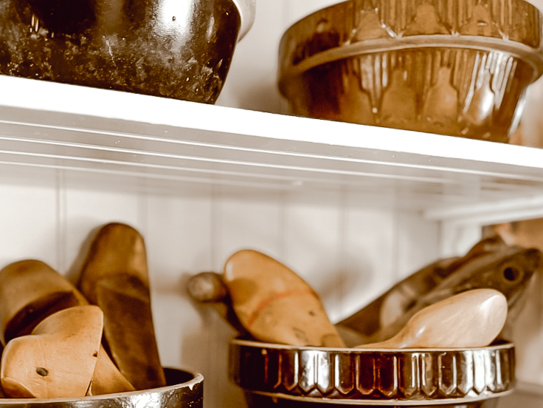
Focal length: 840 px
> What's the span of the ribbed ceramic bowl rim seen at (364, 352) along its longest direction (mm)? Answer in a sentence.
Taking its longest dimension, the ribbed ceramic bowl rim seen at (364, 352) measures about 240 mm.
> i need the depth for the brown glazed ceramic bowl seen at (375, 405)
Give it in mm. Answer in a sentence.
The brown glazed ceramic bowl seen at (375, 405) appears at a camera distance of 700 mm.
